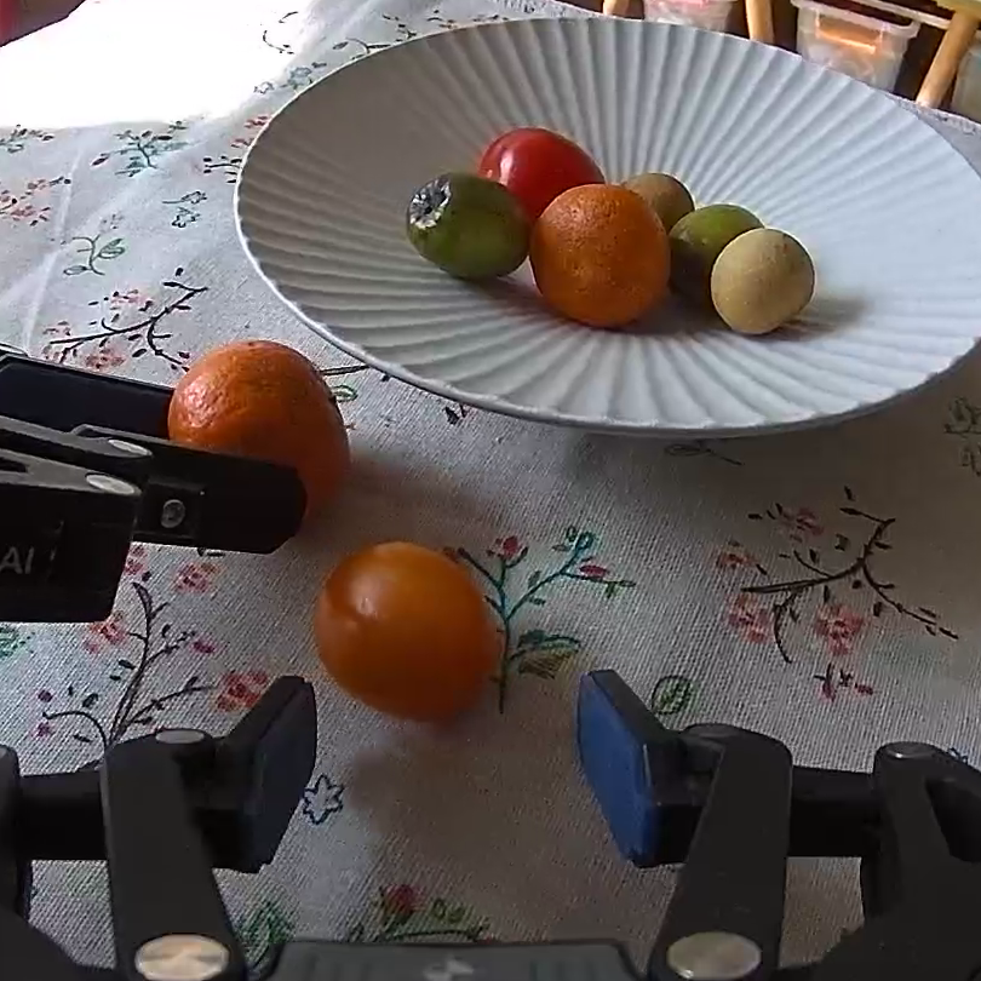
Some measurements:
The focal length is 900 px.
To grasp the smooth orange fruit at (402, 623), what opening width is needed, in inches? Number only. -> 1.2
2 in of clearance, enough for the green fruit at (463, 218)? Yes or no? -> Yes.
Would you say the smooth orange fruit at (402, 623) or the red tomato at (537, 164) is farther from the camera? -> red tomato
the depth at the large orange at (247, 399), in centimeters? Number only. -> 18.0
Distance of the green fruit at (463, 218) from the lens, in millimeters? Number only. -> 214
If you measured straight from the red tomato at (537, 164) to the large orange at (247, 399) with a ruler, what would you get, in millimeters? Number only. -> 113
